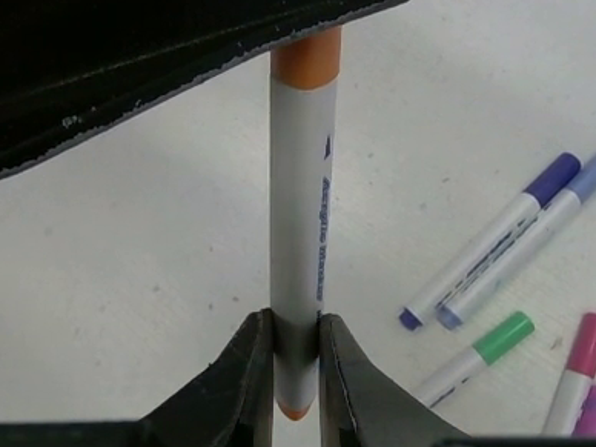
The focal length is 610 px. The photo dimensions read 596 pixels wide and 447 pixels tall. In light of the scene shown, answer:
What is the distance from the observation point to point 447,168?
1.082ft

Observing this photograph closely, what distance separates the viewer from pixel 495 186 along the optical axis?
32.2 centimetres

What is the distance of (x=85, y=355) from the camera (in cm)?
35.6

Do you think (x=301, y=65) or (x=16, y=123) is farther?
(x=301, y=65)

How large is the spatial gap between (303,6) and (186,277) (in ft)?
0.914

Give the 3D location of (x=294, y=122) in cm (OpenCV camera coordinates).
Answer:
(-0.1, -1.8, 11.0)

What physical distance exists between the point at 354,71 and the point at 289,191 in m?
0.255

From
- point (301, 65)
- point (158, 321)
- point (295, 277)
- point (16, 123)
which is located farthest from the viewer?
point (158, 321)

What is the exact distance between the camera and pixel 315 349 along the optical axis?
0.473 feet

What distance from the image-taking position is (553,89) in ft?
1.069

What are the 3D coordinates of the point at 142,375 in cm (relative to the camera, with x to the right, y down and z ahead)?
(-8.9, 8.7, 34.5)

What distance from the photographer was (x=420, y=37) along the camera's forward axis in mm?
351

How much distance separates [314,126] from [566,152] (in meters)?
0.242

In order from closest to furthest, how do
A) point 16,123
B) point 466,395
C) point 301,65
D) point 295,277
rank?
point 16,123
point 301,65
point 295,277
point 466,395

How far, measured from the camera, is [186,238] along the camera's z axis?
1.172 ft

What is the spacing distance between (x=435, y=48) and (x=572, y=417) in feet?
0.686

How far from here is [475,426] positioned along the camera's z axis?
296 millimetres

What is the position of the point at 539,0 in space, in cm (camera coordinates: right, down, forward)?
(13.6, -12.5, 33.9)

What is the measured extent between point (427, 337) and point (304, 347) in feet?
0.608

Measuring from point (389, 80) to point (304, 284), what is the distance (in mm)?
245

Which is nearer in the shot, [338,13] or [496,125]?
[338,13]

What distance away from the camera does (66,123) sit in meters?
0.077

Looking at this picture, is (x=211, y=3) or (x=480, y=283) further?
(x=480, y=283)
